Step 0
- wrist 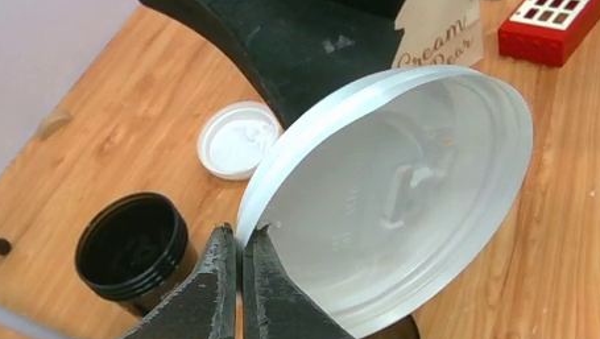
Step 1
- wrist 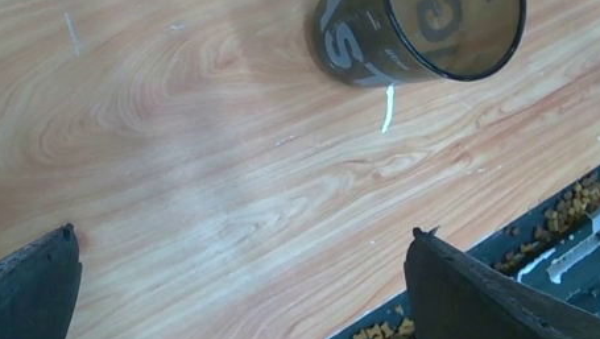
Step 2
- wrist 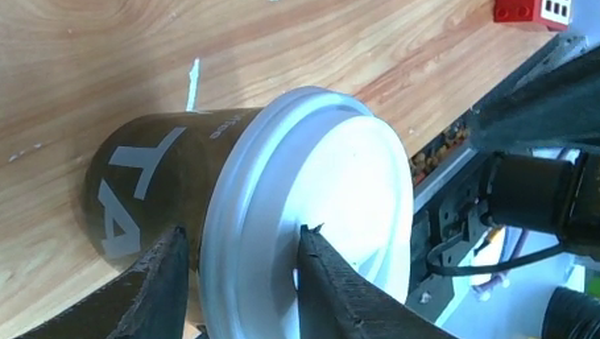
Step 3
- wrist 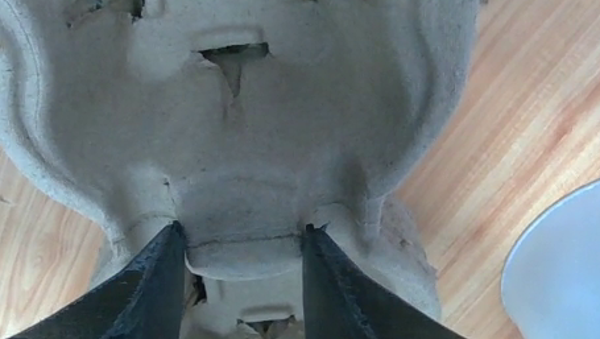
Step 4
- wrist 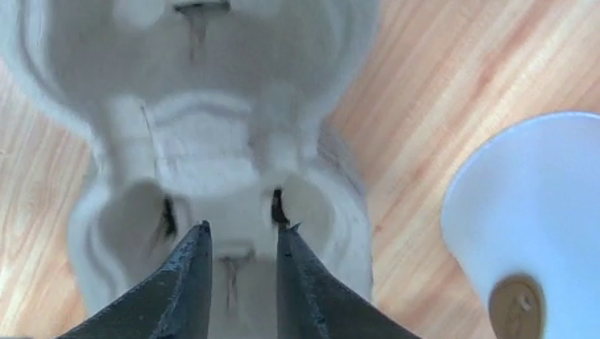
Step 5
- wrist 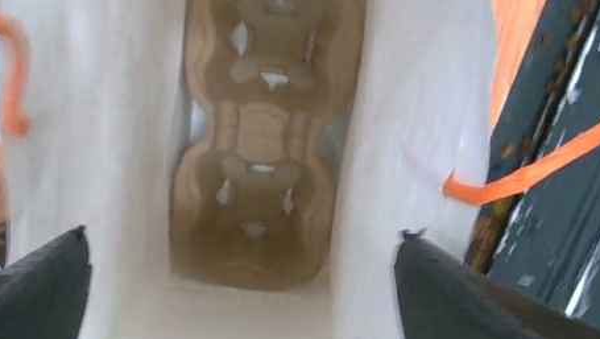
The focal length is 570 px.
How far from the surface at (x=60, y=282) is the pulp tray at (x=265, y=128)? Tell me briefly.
Looks like 0.265 m.
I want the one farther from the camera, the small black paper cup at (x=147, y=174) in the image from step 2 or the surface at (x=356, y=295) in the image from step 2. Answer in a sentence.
The small black paper cup at (x=147, y=174) in the image from step 2 is further.
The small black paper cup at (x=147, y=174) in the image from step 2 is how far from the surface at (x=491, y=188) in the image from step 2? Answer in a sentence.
The distance is about 0.375 m.
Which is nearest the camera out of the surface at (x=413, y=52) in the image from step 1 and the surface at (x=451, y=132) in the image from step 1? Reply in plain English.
Looks like the surface at (x=413, y=52) in the image from step 1.
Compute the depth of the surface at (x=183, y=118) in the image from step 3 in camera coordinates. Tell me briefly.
Roughly 0.143 m.
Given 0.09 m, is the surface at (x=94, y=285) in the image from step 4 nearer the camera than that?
Nope
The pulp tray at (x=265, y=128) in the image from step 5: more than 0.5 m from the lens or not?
Nope
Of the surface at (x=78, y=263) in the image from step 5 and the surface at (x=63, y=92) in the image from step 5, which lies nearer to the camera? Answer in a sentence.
The surface at (x=78, y=263) in the image from step 5 is closer.
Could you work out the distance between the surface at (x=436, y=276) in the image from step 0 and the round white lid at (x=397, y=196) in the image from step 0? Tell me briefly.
Roughly 0.033 m.
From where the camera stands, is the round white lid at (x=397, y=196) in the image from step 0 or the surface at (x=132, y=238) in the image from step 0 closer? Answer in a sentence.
That would be the round white lid at (x=397, y=196) in the image from step 0.
